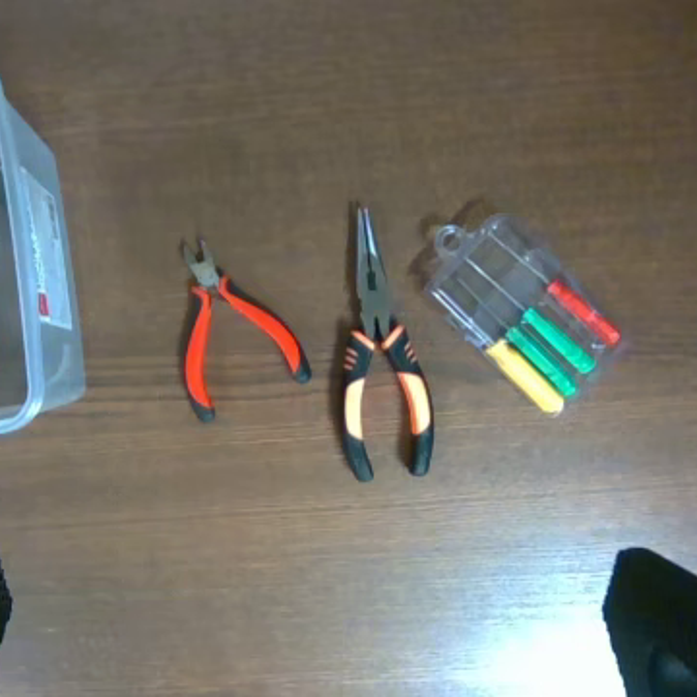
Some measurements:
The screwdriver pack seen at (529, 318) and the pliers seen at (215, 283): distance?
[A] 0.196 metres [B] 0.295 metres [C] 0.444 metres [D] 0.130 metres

A

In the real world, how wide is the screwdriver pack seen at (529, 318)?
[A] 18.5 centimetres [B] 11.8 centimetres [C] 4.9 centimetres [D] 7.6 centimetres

D

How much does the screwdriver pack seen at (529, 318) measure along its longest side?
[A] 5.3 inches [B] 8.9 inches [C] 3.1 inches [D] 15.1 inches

A

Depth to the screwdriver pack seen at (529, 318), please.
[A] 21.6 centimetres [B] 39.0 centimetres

B

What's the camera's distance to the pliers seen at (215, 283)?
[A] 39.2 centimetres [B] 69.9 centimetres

A

